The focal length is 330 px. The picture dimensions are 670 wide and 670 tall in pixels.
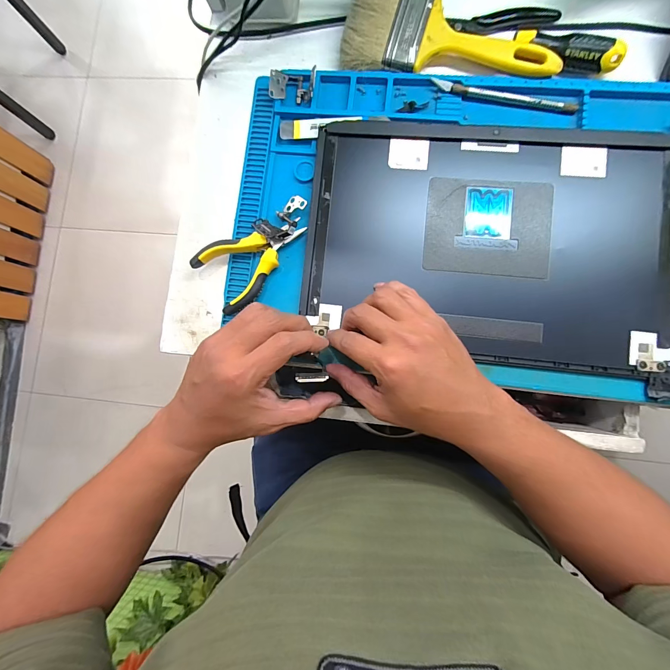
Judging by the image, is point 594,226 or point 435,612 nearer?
point 435,612

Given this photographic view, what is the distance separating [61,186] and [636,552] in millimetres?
1730

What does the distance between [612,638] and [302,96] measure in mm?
517

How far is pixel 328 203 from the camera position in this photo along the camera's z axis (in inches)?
13.55

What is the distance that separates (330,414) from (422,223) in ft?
0.732

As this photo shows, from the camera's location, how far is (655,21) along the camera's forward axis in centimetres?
34.6

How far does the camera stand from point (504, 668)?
0.168 m

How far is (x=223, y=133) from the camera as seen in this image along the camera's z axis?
14.58 inches

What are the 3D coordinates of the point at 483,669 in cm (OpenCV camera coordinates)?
(7.7, 17.4, 16.9)

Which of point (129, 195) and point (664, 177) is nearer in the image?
point (664, 177)

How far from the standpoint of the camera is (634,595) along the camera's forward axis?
25.3cm

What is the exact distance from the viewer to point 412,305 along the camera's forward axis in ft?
0.916

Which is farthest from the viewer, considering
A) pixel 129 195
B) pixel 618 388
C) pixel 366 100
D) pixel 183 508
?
pixel 129 195

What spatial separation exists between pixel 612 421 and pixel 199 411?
0.422 m

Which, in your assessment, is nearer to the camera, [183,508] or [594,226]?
[594,226]

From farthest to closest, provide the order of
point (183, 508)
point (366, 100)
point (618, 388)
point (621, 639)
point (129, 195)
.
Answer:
1. point (129, 195)
2. point (183, 508)
3. point (366, 100)
4. point (618, 388)
5. point (621, 639)

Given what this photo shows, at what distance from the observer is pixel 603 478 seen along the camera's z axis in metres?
0.268

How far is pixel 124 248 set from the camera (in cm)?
127.3

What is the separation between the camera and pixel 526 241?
326 millimetres

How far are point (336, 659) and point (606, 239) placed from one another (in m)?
0.401

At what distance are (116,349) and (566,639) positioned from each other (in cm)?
154.9

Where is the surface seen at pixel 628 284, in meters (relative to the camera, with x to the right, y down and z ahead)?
(0.288, -0.050, 0.319)

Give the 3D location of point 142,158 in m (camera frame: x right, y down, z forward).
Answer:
(-0.721, -0.663, 1.220)
